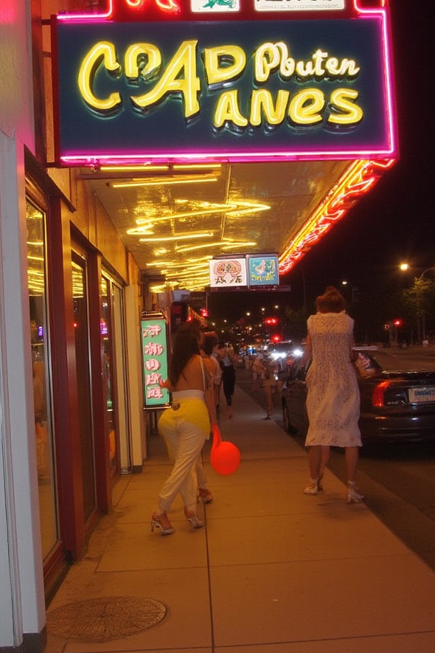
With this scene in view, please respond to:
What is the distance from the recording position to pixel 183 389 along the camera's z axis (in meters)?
6.86

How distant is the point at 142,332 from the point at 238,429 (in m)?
4.00

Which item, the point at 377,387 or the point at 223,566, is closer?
the point at 223,566

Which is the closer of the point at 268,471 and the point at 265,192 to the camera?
the point at 265,192

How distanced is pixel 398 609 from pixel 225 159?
3.23 meters

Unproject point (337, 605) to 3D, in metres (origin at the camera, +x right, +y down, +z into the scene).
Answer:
(0.75, 1.75, 4.94)

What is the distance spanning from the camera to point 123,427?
10592 mm

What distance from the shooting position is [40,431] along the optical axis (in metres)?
5.49

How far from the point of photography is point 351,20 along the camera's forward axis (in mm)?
5949

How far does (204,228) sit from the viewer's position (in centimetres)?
1121

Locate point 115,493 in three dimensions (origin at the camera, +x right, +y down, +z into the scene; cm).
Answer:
(-118, 193, 900)

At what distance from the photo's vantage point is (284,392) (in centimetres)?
1477

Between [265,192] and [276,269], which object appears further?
[276,269]

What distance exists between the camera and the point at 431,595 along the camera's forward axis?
5.06 m

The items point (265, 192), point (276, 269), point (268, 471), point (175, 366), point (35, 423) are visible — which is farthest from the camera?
point (276, 269)

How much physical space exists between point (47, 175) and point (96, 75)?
0.88 m

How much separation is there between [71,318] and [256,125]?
6.69ft

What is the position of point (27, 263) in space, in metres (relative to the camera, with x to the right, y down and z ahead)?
(-1.15, -0.38, 4.66)

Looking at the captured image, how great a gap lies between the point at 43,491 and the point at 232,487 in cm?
381

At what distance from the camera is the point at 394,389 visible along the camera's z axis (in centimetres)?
1054

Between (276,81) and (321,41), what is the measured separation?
1.62 feet

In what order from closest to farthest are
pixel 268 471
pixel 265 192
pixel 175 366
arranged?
pixel 175 366, pixel 265 192, pixel 268 471

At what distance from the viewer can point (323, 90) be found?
5830 millimetres
